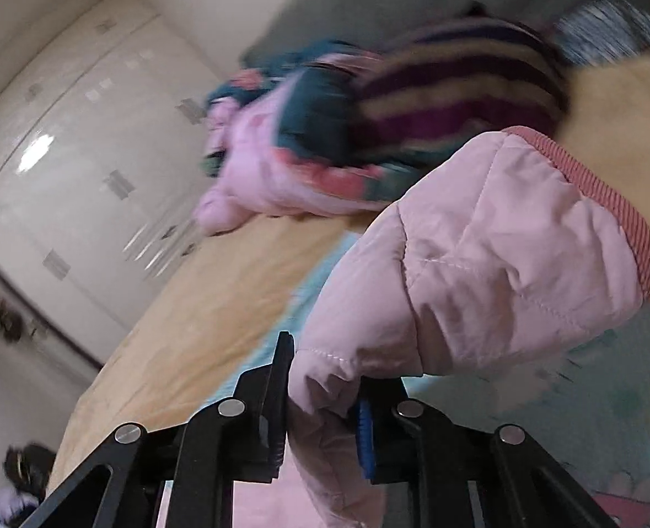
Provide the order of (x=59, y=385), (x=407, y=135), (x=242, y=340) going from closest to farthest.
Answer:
(x=407, y=135) < (x=242, y=340) < (x=59, y=385)

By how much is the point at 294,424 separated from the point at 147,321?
4.828ft

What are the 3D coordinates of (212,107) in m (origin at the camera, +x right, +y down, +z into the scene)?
(-0.434, -0.605, 1.162)

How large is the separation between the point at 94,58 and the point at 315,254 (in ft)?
8.852

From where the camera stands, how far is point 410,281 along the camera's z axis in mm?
101

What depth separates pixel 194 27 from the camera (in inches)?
75.51

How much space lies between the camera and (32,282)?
187.1 centimetres

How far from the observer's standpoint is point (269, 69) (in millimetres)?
1125

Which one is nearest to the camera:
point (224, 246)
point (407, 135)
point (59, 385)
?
point (407, 135)

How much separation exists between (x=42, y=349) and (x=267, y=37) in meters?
3.098

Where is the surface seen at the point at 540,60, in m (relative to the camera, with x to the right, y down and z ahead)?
(0.282, -0.262, 0.314)

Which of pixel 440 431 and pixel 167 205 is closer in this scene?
pixel 440 431

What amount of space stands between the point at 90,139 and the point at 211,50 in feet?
3.735

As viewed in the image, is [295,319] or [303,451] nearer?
[303,451]

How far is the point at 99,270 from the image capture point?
2.130m

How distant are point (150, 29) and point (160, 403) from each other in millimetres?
2788

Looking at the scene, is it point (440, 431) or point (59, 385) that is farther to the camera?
point (59, 385)

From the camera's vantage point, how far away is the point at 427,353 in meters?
0.098

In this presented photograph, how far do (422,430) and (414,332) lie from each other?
33mm

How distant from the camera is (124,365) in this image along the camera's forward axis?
3.603 feet

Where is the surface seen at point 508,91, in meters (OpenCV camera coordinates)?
(0.219, -0.204, 0.323)

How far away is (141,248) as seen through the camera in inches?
89.07

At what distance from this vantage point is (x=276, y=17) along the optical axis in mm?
1212
